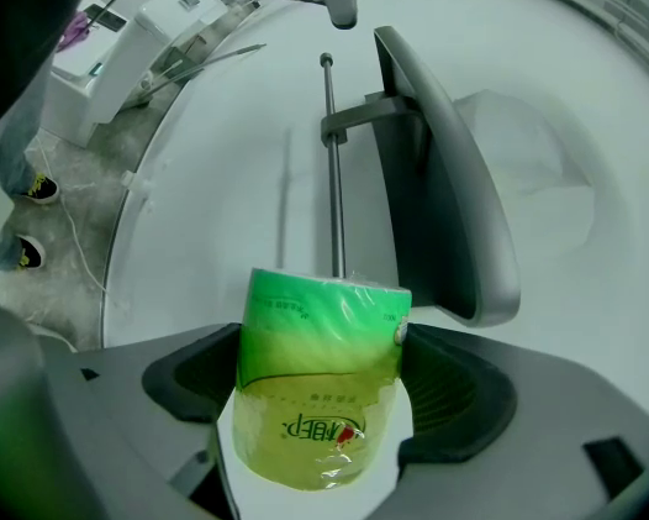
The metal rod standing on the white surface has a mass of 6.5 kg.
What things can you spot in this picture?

A wrapped roll, gripper jaws, a metal rod, a grey curved stand-like object, a white surface, shoes and a cable.

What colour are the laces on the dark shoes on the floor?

The laces are yellow.

From the camera, how far is the green-wrapped roll at <320, 329>?

7 cm.

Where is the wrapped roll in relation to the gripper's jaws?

The wrapped roll is between the two jaws of the gripper.

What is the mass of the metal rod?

6.5 kg

